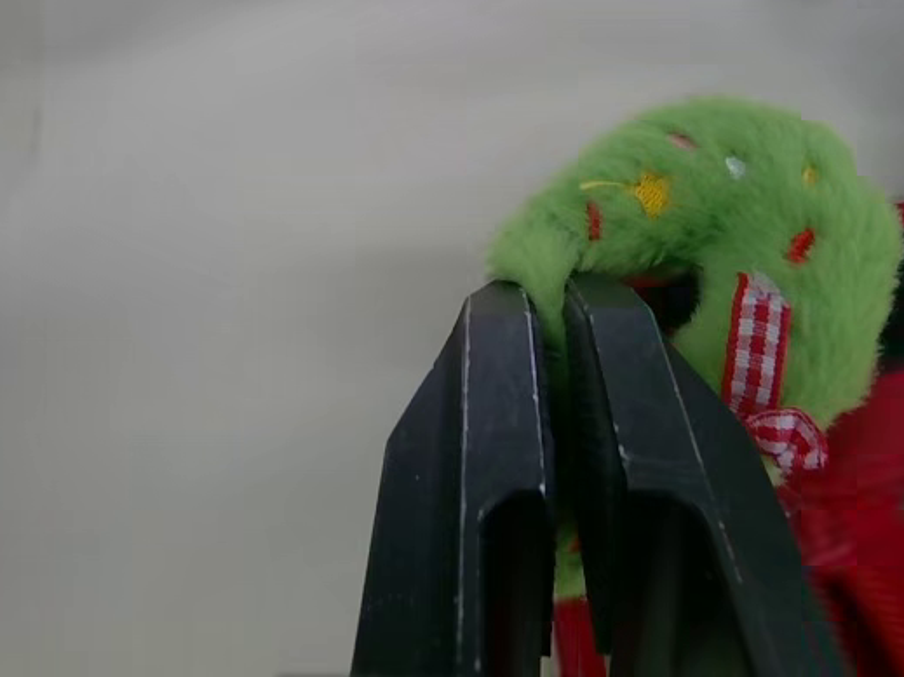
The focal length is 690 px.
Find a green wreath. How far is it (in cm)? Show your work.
Position in the image: (727, 214)
Endpoints: (550, 182), (880, 343)
Apparent size = √((880 − 550)² + (343 − 182)²) = 367 px
True size ≈ 5.1 cm
Distance from the camera = focal length × true size / apparent size = 690 × 5.1 / 367 = 9.6 cm
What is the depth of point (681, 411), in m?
0.064
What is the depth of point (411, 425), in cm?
6.6
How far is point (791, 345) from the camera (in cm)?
9.2
